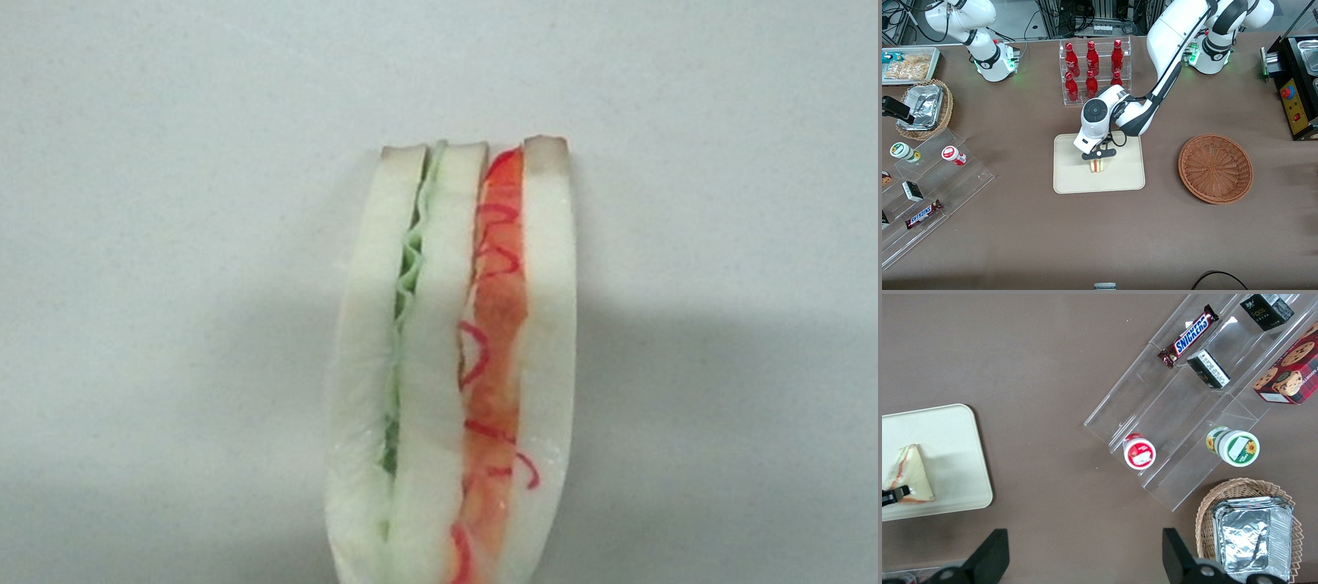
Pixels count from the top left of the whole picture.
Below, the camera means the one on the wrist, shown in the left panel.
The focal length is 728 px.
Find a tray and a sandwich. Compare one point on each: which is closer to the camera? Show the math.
Tray: pixel (117, 281), depth ≈ 19.1 cm
Sandwich: pixel (454, 393), depth ≈ 14.0 cm
Compare the depths: 14.0 < 19.1
Closer: sandwich
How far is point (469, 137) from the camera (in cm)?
18.4
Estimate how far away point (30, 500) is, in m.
0.206
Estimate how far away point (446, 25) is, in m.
0.177
